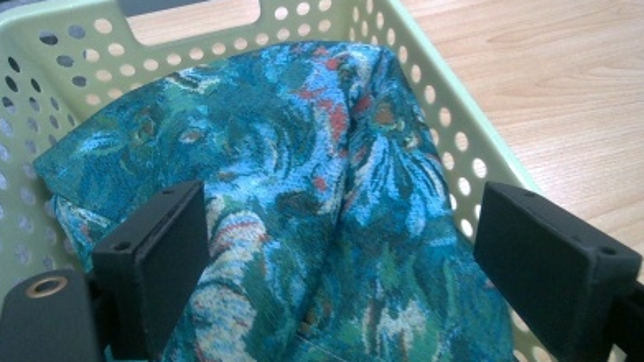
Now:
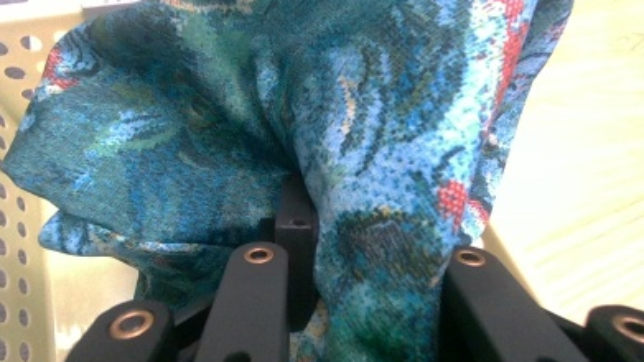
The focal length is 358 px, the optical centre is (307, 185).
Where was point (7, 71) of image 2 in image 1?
[58, 59]
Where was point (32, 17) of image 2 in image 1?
[76, 7]
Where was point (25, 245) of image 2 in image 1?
hidden
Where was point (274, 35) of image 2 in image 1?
moved
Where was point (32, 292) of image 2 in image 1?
hidden
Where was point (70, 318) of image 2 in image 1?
hidden
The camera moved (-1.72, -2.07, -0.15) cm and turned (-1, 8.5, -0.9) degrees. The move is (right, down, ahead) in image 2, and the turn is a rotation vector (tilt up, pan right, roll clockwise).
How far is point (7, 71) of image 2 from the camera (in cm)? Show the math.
Match in image 1: (58, 59)
Lens distortion: small
With the camera's turn undone = (58, 59) rotated by (1, -8.5, 0.9) degrees = (-30, 30)
Disparity in y = 30 - 71 = -41 px
Pixels from centre = 30 - 185 = -155 px
Depth = (focal length * move down - pixels from centre * move ahead) / disparity = (358 * (-2.07) - (-155) * (-0.15)) / (-41) = (-741.06 - 23.25) / (-41) = -764.31 / (-41) = 18.6 cm
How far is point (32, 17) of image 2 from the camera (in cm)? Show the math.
Match in image 1: (76, 7)
Lens distortion: small
With the camera's turn undone = (76, 7) rotated by (1, -8.5, 0.9) degrees = (-7, -27)
Disparity in y = -27 - 17 = -44 px
Pixels from centre = -27 - 185 = -212 px
Depth = (focal length * move down - pixels from centre * move ahead) / disparity = (358 * (-2.07) - (-212) * (-0.15)) / (-44) = (-741.06 - 31.8) / (-44) = -772.86 / (-44) = 17.6 cm
